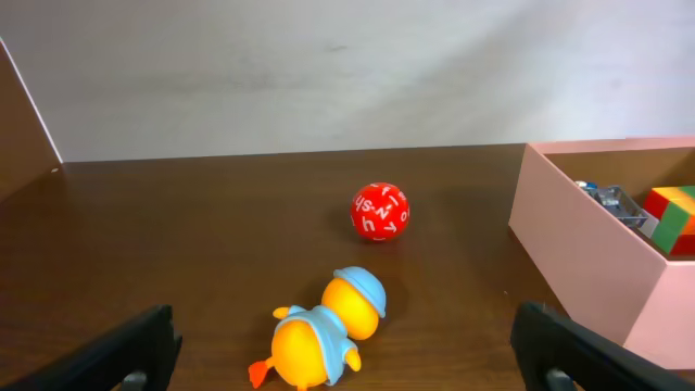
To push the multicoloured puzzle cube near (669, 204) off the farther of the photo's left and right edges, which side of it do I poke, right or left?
right
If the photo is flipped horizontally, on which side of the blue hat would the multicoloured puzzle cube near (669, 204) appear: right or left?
left
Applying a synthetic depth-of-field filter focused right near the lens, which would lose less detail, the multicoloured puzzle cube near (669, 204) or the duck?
the duck
